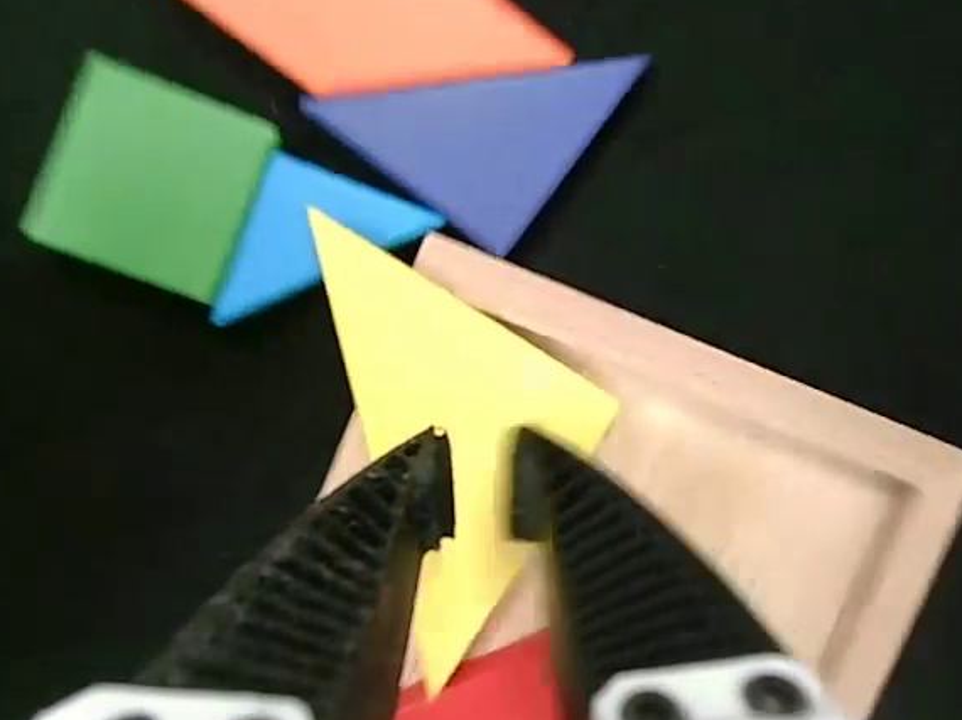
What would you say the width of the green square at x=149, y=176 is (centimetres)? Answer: approx. 3.8 cm
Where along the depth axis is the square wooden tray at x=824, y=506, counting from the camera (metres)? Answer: approx. 0.166 m
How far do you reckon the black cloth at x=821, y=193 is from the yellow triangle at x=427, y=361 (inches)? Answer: approx. 3.6 in
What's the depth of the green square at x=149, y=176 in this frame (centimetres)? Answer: approx. 15.0 cm
